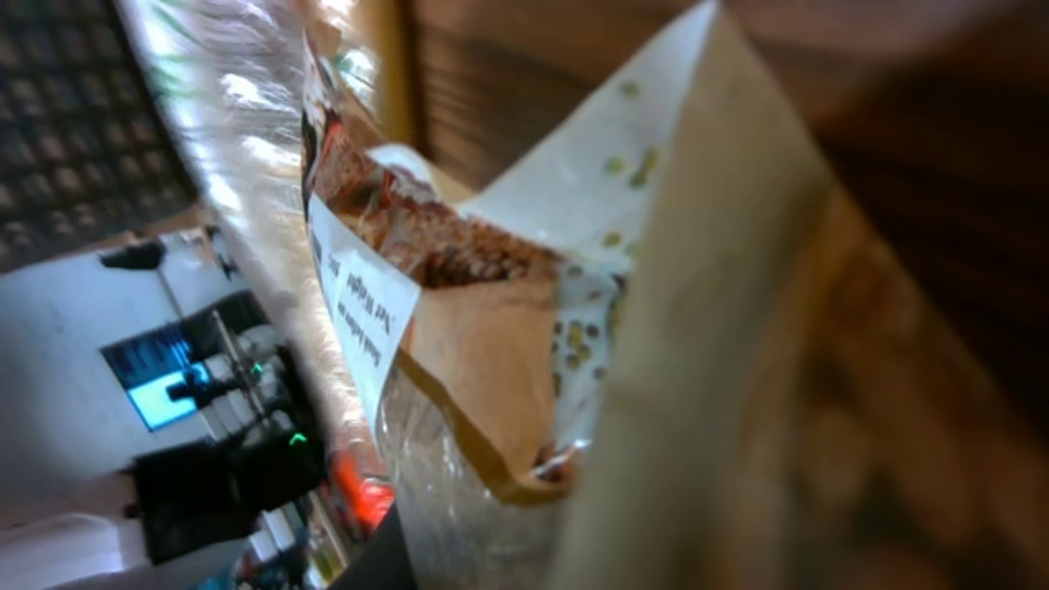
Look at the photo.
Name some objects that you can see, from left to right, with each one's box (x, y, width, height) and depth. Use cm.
black woven basket: [0, 0, 197, 272], 47.0 cm
red object: [331, 452, 64, 82], 44.3 cm

